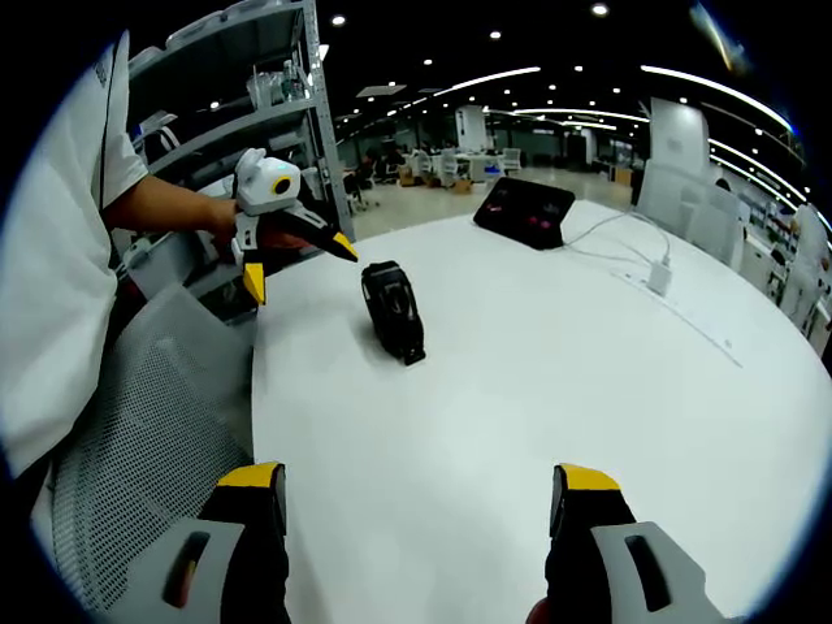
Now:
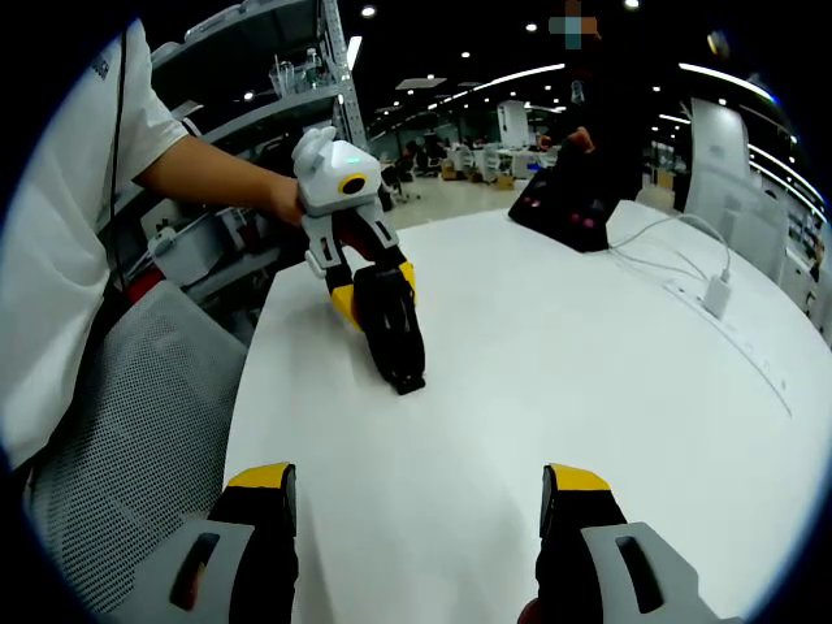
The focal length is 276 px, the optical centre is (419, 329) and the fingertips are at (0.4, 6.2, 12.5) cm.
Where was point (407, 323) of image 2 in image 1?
[410, 308]
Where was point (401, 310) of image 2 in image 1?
[406, 297]
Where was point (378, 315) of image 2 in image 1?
[389, 302]
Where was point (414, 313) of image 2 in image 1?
[414, 301]
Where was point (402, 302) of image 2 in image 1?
[405, 293]
